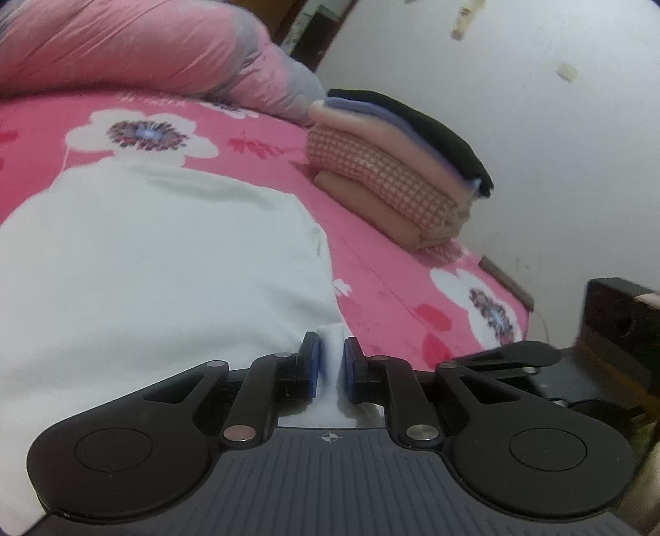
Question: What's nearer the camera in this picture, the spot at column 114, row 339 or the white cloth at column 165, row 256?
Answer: It's the spot at column 114, row 339.

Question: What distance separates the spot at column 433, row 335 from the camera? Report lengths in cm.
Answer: I'd estimate 27.9 cm.

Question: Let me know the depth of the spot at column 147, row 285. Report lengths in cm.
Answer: Roughly 14.0 cm from the viewpoint.

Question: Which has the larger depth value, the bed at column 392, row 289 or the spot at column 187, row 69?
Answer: The spot at column 187, row 69 is further.

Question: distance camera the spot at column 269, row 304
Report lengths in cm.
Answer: Approximately 16.2 cm.

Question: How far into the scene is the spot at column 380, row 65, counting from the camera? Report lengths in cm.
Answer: I'd estimate 144.1 cm.

